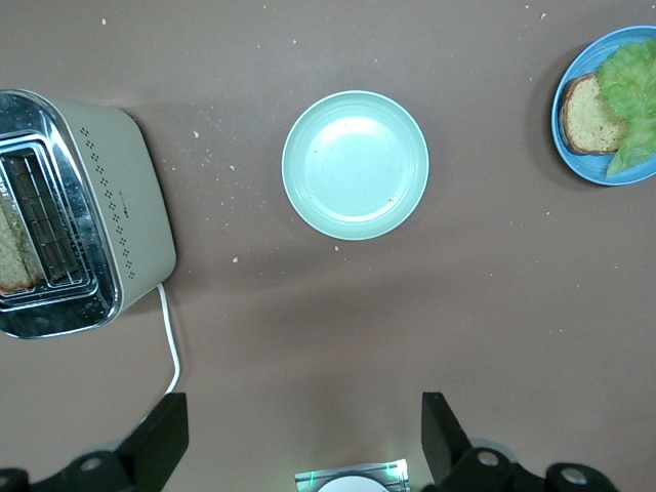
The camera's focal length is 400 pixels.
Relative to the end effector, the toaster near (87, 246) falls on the left.
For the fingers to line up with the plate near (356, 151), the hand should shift 4 cm right.
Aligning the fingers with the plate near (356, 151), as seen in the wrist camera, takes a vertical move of 16 cm up.
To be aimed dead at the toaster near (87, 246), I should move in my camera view up.
